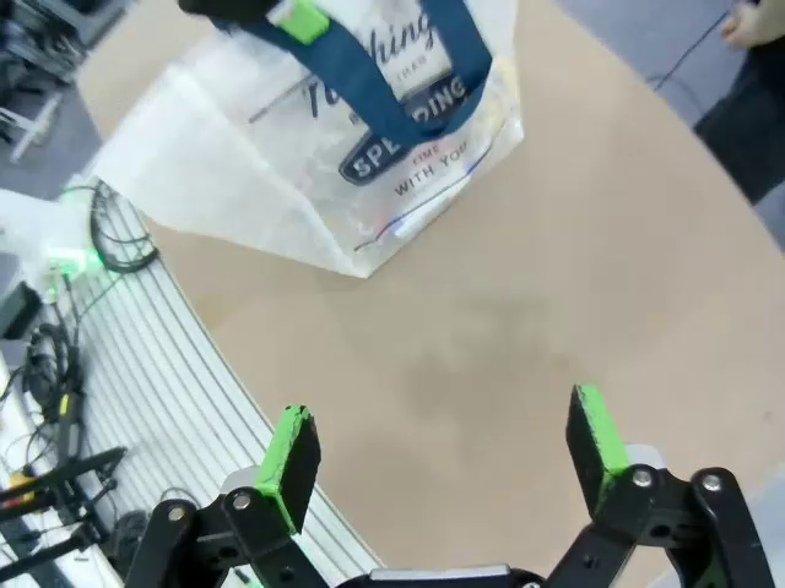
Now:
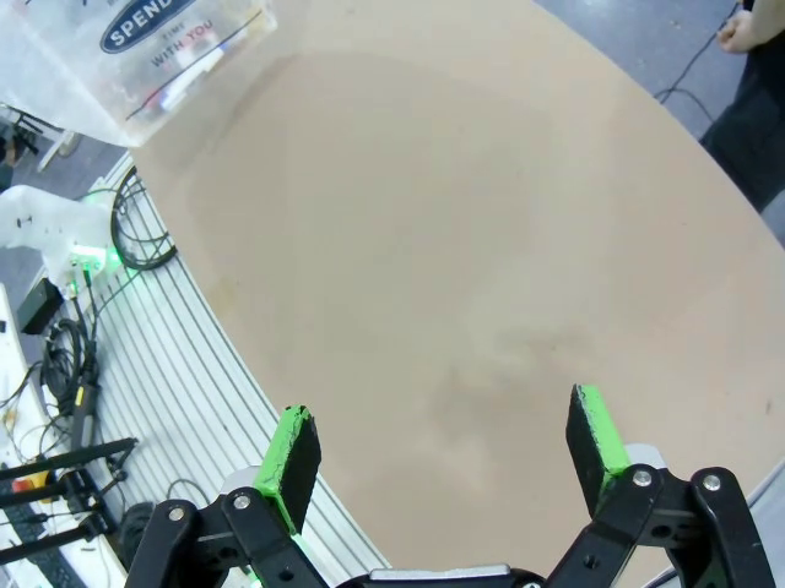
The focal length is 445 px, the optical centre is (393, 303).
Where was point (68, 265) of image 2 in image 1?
[46, 269]
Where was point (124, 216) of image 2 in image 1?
[104, 216]
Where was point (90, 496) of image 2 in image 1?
[80, 506]
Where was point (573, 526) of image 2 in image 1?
[575, 534]
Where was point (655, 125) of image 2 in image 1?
[662, 129]
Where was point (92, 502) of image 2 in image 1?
[83, 512]
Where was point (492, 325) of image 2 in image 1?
[496, 337]
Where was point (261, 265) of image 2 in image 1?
[252, 274]
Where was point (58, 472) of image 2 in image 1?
[46, 482]
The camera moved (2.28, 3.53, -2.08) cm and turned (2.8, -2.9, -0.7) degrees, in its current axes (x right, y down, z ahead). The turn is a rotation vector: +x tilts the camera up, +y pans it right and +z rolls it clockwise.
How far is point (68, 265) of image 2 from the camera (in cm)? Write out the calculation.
Match in image 1: (46, 269)
Lens distortion: too large to triangulate
Depth ~ 69.6 cm
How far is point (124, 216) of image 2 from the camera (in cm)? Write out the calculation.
Match in image 1: (104, 216)
Lens distortion: too large to triangulate
Depth ~ 77.1 cm
